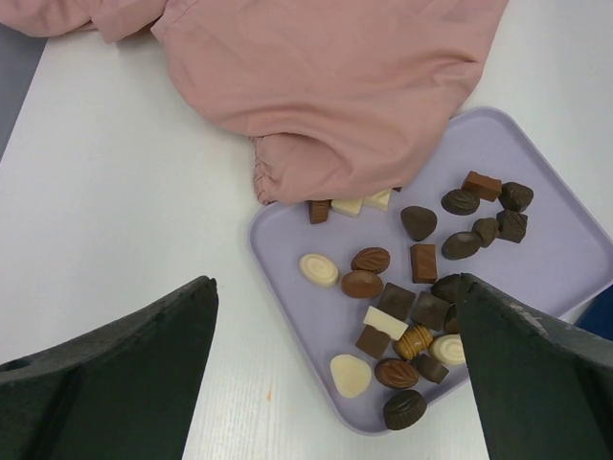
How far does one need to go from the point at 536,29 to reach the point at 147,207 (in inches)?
19.61

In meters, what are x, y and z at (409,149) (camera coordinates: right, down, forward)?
(0.092, -0.071, 0.360)

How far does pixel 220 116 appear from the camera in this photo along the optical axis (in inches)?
15.14

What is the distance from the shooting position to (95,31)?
48.8cm

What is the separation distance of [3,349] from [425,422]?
35.5 centimetres

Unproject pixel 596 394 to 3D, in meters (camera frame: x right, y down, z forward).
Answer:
(0.048, 0.027, 0.064)

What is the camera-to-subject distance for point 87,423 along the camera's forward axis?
7.6 cm

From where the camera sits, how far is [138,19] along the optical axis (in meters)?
0.434

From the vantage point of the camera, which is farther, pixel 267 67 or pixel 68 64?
pixel 68 64

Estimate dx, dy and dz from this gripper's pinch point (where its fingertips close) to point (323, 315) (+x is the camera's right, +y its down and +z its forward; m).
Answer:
(0.005, 0.056, 0.214)

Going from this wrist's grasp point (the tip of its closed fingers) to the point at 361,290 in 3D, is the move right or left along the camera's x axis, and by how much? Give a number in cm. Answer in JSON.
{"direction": "right", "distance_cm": 3.7}

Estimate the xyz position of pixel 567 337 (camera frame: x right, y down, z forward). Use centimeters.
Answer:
(5.6, 2.3, 8.3)

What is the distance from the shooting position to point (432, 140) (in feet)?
1.237

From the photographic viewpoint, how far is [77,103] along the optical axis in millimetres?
452

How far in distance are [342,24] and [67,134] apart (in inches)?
11.91

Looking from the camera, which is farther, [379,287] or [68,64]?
[68,64]

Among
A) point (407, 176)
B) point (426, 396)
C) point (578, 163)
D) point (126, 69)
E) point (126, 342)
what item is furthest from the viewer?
point (126, 69)

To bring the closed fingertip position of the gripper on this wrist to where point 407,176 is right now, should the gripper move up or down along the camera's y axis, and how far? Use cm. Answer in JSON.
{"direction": "up", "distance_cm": 6.8}

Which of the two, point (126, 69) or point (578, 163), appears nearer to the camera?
point (578, 163)

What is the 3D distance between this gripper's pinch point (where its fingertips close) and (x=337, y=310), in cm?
22.2

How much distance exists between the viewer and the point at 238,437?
0.332 metres

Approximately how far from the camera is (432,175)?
41.0cm

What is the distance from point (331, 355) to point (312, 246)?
9.8 cm

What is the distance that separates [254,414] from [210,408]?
0.036 m

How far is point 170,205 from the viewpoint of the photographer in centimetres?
40.7

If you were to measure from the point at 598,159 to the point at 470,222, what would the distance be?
0.172m

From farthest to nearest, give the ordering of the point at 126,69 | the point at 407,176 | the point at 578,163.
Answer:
the point at 126,69, the point at 578,163, the point at 407,176
